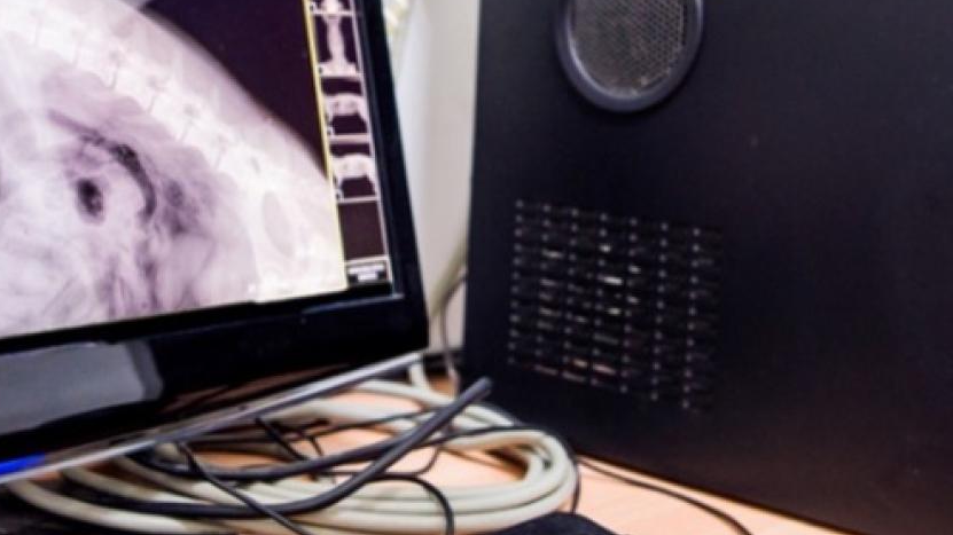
Query: Give an estimate of the distance between the round speaker grille at <629, 22> and the coiled white cable at <353, 510>. Report lengths in centimeters. Just the number.
Result: 27.1
